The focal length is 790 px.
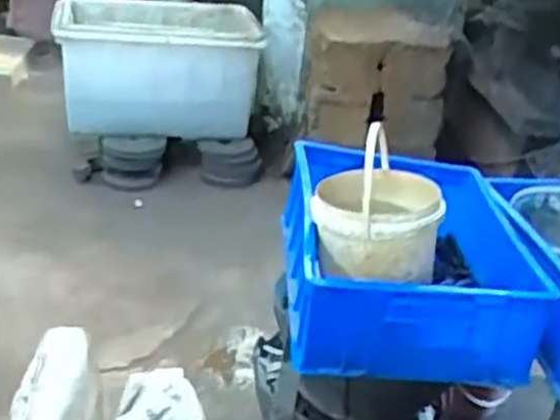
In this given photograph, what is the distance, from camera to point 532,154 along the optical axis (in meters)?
2.64

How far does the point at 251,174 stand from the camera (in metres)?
2.92

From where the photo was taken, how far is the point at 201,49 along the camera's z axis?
8.497 ft

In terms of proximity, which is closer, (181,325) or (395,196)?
(395,196)

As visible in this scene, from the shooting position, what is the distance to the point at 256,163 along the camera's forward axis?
288.9 cm

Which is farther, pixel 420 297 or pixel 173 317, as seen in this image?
pixel 173 317

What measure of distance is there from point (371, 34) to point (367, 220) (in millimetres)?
2025

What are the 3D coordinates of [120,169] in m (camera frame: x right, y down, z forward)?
(-0.539, -0.137, 2.652)

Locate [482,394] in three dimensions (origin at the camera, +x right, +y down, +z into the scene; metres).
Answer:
(0.477, 0.435, 1.852)

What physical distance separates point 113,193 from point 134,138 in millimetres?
316

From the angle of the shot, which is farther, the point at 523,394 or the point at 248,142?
the point at 248,142

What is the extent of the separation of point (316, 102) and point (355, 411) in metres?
1.49

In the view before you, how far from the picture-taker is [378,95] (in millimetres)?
2756

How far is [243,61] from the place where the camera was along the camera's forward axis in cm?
270.5

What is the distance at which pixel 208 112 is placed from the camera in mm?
2807

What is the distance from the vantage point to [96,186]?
8.905 ft

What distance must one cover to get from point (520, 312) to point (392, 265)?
158mm

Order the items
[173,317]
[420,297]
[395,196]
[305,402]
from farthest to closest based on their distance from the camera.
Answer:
[173,317], [305,402], [395,196], [420,297]

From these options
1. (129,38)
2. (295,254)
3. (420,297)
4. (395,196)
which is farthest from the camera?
(129,38)

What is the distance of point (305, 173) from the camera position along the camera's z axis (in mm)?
1196

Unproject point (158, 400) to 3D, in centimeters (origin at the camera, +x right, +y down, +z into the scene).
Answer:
(-10.1, 15.7, 64.8)

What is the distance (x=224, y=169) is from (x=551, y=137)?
1139 mm

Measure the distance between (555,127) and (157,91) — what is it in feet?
4.39
